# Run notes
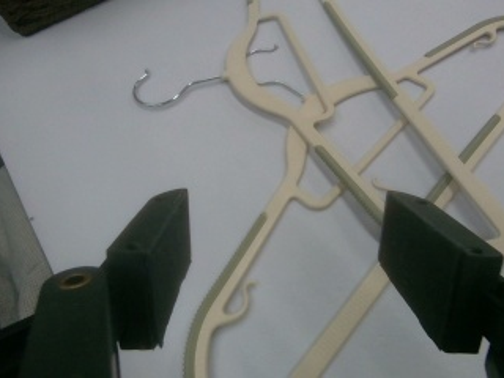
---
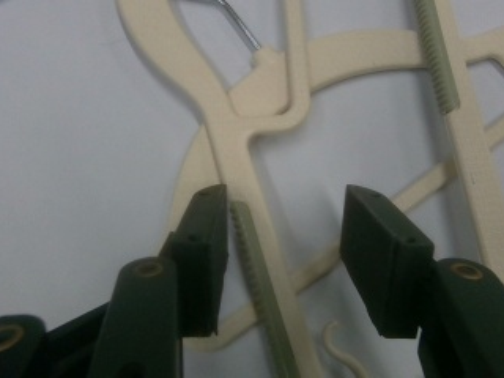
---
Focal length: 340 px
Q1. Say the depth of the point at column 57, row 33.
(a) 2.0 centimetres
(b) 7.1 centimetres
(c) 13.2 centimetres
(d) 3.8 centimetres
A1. c

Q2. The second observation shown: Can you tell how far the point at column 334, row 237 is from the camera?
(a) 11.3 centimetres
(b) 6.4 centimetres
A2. a

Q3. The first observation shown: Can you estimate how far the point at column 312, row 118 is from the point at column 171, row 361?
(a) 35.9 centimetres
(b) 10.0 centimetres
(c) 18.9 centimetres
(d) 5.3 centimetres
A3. c

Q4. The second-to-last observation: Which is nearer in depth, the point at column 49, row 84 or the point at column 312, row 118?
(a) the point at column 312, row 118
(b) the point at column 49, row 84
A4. a

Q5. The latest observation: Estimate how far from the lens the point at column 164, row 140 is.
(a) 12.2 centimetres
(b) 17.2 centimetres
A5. a

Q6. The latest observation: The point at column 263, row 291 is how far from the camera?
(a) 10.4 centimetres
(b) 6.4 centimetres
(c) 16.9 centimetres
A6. a

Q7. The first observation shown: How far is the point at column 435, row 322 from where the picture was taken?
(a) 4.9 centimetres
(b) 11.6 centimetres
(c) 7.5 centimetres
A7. c

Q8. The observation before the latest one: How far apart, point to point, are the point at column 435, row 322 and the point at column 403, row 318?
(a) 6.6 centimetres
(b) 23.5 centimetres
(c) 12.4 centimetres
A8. c

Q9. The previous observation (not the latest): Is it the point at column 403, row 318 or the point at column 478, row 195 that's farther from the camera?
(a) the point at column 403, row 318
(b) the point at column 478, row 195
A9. b

